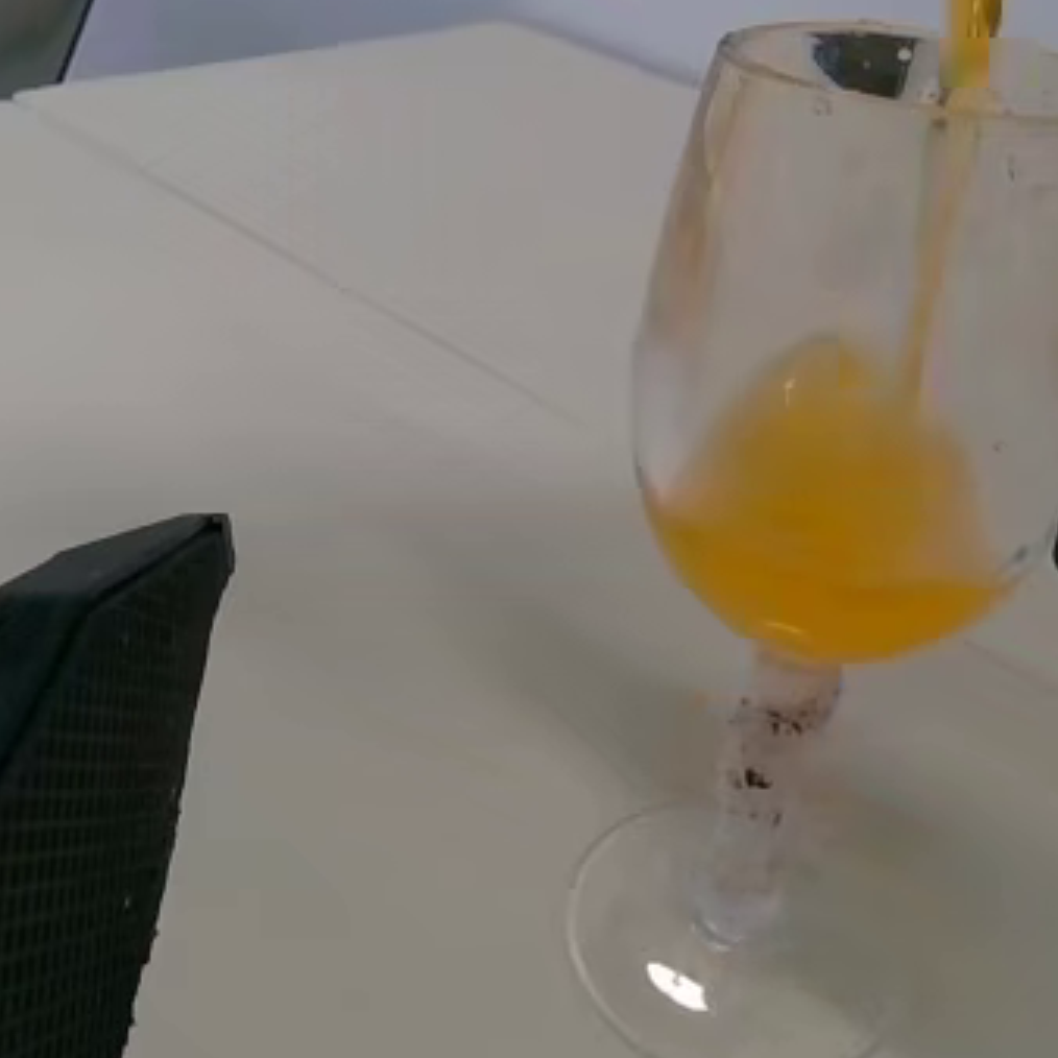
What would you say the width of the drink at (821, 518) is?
My estimate is 1.7 inches.
